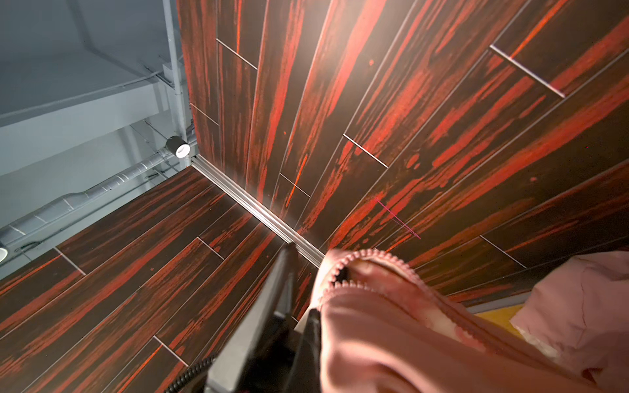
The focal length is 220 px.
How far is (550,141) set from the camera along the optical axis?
30.9 centimetres

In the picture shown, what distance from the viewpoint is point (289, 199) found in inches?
27.44

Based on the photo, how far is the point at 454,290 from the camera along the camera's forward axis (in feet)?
1.877

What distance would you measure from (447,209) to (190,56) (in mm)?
684

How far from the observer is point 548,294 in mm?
381

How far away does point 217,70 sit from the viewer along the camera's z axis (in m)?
0.527

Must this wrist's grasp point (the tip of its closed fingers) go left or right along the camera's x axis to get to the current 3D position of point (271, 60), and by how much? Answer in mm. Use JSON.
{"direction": "left", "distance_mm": 98}

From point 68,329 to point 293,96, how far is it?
2.301 feet

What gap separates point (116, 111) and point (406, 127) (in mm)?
2548

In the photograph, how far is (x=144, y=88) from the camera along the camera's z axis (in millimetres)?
2029

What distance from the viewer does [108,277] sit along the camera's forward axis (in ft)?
1.868

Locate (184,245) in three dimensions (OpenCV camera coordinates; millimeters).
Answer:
(-417, 147, 675)

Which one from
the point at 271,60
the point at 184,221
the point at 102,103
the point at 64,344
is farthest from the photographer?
the point at 102,103

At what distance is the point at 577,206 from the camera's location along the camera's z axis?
0.339m

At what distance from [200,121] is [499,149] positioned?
0.750 m

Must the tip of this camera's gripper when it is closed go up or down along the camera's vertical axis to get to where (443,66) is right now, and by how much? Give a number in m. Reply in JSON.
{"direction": "up", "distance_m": 0.224}

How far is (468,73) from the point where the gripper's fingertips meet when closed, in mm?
367

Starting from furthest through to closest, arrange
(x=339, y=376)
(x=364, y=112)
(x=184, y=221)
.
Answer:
(x=184, y=221) > (x=364, y=112) > (x=339, y=376)

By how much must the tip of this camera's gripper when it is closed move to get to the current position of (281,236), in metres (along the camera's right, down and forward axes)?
(-0.142, 0.095, 0.712)

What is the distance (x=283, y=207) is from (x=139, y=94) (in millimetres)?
2189

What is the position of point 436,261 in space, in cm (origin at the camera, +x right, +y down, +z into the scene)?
(28.5, 15.4, 54.1)

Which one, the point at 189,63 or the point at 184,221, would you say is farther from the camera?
the point at 184,221

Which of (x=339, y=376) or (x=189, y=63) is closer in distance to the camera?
(x=339, y=376)

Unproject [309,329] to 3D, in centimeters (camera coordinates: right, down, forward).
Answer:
(-0.4, 4.6, 7.9)

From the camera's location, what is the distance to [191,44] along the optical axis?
520mm

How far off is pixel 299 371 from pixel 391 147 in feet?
1.349

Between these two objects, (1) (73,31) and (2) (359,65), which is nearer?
(2) (359,65)
